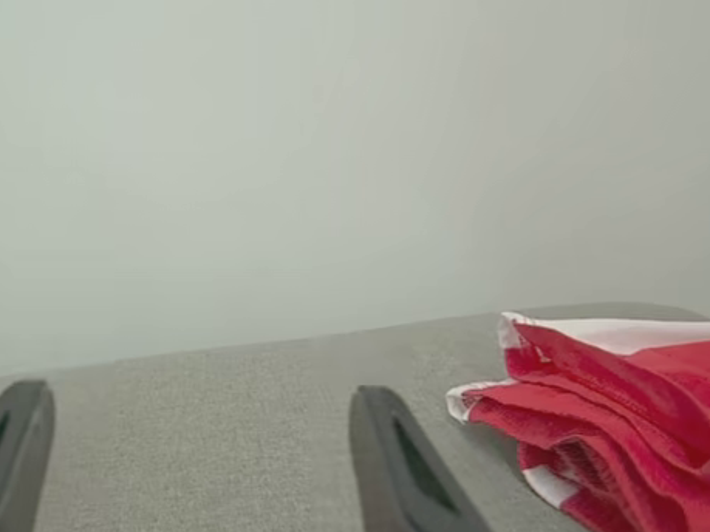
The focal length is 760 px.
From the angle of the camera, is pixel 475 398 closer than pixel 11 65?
Yes

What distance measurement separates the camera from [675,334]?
1.289 ft

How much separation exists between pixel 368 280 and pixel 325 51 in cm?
20.6

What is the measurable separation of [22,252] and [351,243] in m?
0.293

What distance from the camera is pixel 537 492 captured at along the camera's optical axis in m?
0.334

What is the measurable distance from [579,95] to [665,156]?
0.103 metres

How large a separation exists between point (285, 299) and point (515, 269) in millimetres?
213

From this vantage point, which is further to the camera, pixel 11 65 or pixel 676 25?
pixel 676 25

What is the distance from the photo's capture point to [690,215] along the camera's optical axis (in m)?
0.758

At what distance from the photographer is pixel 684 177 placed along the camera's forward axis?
743 mm

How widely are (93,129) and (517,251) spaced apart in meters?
0.393

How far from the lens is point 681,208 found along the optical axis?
0.753 m

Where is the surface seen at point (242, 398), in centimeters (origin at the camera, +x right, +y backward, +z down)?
(-6.3, -41.6, 7.4)

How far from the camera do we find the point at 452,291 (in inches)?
28.79

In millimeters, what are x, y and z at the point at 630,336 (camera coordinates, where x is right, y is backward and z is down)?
(128, -390, 34)

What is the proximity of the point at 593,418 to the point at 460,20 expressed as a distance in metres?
0.439

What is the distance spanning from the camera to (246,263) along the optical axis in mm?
678

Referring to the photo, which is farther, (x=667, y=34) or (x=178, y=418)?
(x=667, y=34)

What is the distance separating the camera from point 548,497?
1.077ft

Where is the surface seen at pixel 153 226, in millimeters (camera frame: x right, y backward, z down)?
(-175, -648, -34)

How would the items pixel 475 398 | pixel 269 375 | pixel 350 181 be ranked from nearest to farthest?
pixel 475 398 → pixel 269 375 → pixel 350 181

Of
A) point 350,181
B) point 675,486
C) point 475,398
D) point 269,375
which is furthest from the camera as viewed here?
point 350,181

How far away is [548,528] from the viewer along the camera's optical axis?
314mm
